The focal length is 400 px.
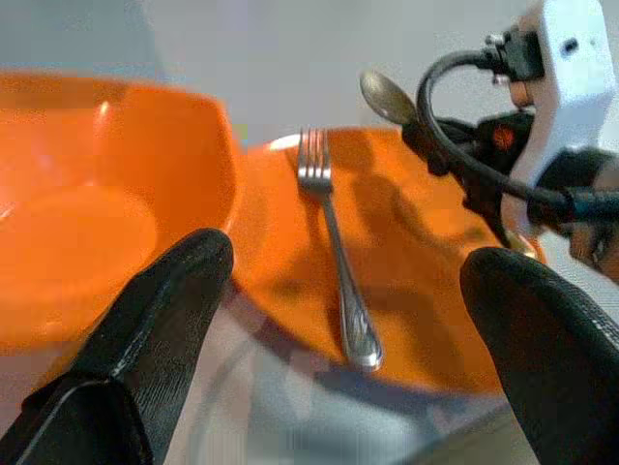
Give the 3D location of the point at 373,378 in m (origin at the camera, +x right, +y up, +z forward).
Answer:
(0.029, -0.070, 0.186)

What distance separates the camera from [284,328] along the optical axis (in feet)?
0.641

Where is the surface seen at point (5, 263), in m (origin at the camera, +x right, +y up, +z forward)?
(-0.155, -0.016, 0.196)

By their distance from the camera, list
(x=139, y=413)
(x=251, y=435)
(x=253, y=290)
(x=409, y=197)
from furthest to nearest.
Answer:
(x=409, y=197), (x=253, y=290), (x=251, y=435), (x=139, y=413)

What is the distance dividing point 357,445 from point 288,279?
0.089m

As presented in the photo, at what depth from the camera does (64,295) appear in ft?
0.622

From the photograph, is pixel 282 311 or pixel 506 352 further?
pixel 282 311

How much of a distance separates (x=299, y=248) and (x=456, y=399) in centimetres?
11.6

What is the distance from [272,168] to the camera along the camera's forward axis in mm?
276

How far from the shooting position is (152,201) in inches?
9.29

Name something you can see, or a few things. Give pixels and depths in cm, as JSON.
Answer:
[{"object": "steel fork", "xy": [335, 243], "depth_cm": 23.2}]

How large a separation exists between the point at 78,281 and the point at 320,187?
0.153 m

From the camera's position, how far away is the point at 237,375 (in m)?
0.181

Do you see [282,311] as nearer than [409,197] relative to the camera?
Yes

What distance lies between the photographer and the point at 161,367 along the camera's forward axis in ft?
0.217

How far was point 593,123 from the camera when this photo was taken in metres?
0.183

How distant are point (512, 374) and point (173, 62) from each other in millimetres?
401

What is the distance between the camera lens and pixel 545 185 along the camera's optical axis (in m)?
0.189
